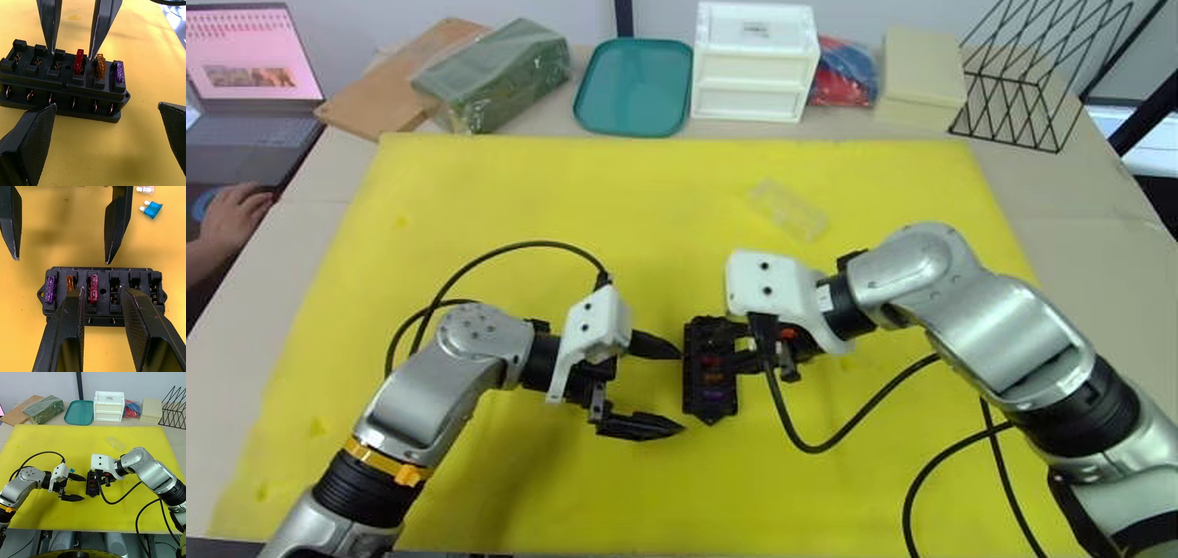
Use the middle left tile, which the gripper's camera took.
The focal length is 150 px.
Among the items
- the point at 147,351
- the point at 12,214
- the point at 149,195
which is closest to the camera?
the point at 147,351

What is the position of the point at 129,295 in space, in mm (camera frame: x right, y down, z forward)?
(20, 9, 85)

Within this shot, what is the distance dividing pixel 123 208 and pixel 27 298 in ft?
0.369

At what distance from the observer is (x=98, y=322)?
0.406 feet

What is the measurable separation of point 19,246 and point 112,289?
0.262 ft

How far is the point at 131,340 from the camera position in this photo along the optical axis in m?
0.079

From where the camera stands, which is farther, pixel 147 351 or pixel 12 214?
pixel 12 214

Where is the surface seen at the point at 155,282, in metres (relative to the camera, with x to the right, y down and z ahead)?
(0.047, 0.003, 0.115)

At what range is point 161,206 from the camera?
158mm

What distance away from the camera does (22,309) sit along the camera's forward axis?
13.4cm

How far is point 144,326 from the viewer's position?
63 millimetres

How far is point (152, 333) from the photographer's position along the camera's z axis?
60mm

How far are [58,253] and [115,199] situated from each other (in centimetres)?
7.1

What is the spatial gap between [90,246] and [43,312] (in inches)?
3.04

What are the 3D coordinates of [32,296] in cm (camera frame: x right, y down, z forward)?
(-5.6, 1.6, 13.7)

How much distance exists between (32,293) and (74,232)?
7.3 cm

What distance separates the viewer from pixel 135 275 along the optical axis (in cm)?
11.3

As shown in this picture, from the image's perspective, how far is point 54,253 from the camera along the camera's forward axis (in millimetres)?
148

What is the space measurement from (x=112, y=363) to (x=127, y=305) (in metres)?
0.058

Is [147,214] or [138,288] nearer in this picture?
[138,288]

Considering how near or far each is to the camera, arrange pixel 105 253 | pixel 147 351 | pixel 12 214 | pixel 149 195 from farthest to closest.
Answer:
pixel 149 195, pixel 105 253, pixel 12 214, pixel 147 351

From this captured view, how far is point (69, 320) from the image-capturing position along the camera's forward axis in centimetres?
6.5

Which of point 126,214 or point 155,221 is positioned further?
point 155,221
